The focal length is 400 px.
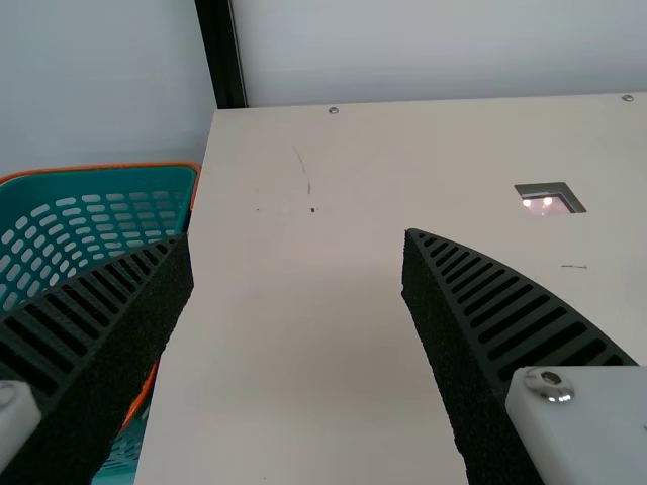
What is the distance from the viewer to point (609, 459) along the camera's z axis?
0.183 ft

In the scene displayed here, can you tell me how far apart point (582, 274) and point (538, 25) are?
1.295ft

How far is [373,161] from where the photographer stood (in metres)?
0.48

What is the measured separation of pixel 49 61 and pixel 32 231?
0.24m

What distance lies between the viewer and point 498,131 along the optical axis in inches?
20.46

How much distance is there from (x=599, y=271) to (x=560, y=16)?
0.40 meters

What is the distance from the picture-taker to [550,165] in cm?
47.3

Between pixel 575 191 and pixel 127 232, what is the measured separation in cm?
61.9

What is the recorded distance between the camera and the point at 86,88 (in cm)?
58.1

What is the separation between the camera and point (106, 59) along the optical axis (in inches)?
21.82

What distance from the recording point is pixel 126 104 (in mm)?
604

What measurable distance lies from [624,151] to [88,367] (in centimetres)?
60.9

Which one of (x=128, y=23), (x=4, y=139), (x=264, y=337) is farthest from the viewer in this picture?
(x=4, y=139)

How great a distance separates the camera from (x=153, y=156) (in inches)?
26.33

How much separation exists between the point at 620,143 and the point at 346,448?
1.668 feet

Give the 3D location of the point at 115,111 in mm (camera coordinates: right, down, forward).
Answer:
(-324, -195, 610)

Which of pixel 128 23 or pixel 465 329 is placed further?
pixel 128 23

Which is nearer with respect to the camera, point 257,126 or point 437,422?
point 437,422

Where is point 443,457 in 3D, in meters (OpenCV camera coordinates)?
(0.081, 0.149, 0.263)

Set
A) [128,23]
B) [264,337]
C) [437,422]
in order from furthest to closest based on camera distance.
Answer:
[128,23] > [264,337] > [437,422]

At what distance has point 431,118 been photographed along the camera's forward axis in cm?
54.0

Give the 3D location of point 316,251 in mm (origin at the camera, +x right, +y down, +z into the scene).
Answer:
(-6, 14, 383)
